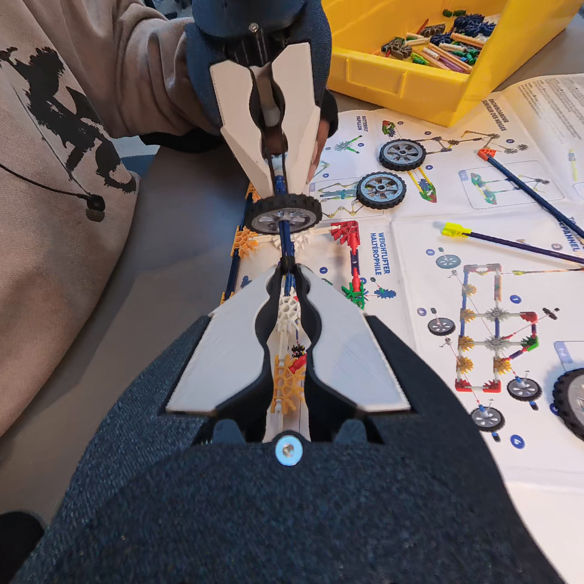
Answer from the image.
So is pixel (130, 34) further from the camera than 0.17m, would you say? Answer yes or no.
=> yes
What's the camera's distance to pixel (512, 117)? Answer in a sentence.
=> I'd estimate 0.260m.
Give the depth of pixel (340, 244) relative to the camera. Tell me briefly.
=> 0.221m, roughly.
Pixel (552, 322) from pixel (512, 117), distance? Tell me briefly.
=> Roughly 0.235m.
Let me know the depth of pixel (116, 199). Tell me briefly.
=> Looks like 0.254m.
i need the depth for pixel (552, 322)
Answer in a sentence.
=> It's 0.163m away.
